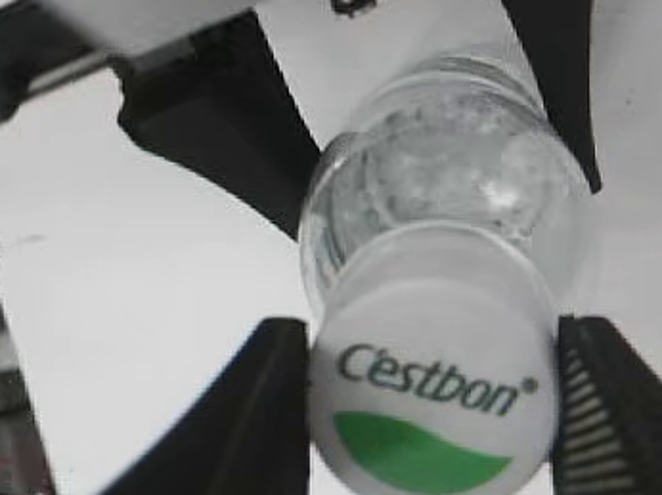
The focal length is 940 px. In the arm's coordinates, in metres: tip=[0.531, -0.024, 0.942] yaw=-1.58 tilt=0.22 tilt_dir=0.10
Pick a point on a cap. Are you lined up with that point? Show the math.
Cap: at (437, 402)
Where the gripper would land: (436, 389)
Gap right in the image ≈ 0.001 m
Gap up in the image ≈ 0.003 m
Image right, in the arm's axes = (cos(yaw), sin(yaw)) = (cos(-1.58), sin(-1.58)) = (-0.009, -1.000)
Image up, in the arm's axes = (-sin(yaw), cos(yaw)) = (1.000, -0.009)
Move = gap right × image right + gap up × image up = 0.001 × (-0.009, -1.000) + 0.003 × (1.000, -0.009) = (0.003, -0.001) m
Target = tip + move = (0.531, -0.024) + (0.003, -0.001) = (0.534, -0.025) m
Distance to move = √(0.003² + (-0.001)²) = 0.003 m
Lined up (within 0.02 m)? 0.003 < 0.02, so yes
